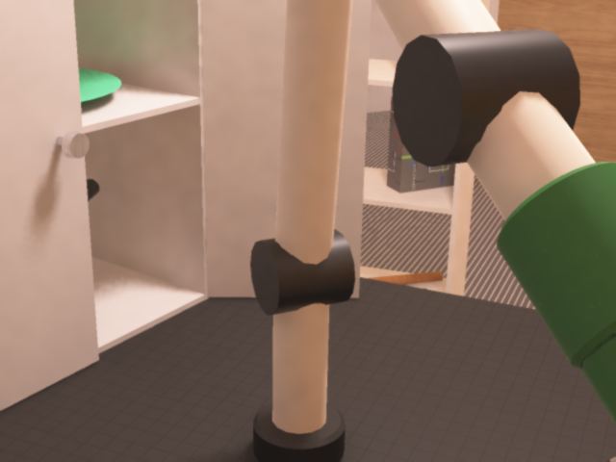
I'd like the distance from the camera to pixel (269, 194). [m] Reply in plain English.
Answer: The camera is separated from pixel (269, 194) by 1.077 m.
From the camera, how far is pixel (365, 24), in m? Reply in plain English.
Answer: The estimated depth of pixel (365, 24) from the camera is 1.009 m.
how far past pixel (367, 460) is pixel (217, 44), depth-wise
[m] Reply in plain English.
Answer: The distance from the camera to pixel (217, 44) exceeds that to pixel (367, 460) by 0.203 m.
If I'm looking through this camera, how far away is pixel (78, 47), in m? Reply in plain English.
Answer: The photo places pixel (78, 47) at a depth of 1.126 m.
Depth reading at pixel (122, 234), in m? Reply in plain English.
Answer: Judging by eye, pixel (122, 234) is 1.177 m from the camera.
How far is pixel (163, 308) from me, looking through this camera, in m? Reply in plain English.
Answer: The estimated depth of pixel (163, 308) from the camera is 1.080 m.
